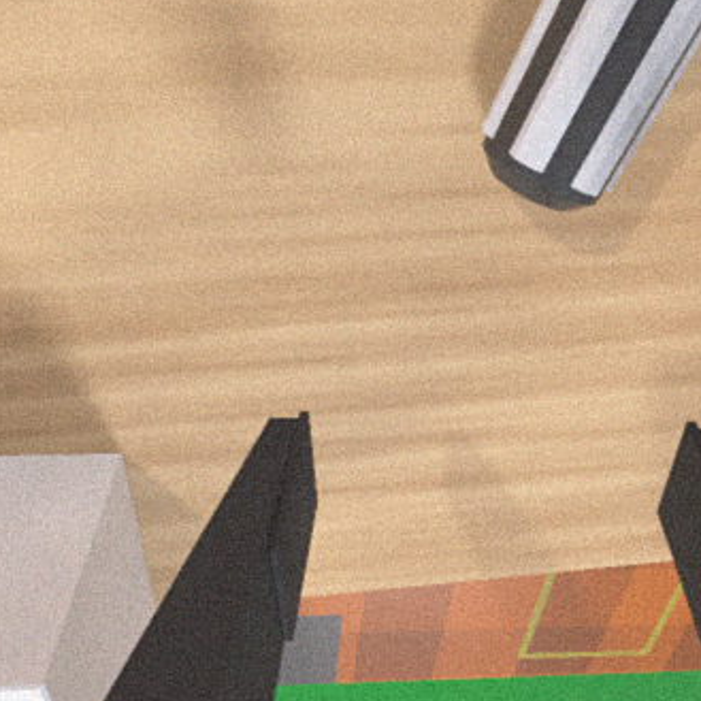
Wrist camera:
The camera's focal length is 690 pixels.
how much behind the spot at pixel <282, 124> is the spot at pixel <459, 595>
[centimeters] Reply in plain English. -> By about 7 cm.
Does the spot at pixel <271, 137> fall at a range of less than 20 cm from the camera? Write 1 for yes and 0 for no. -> 1
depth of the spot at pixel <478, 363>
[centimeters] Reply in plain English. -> It's about 14 cm away.
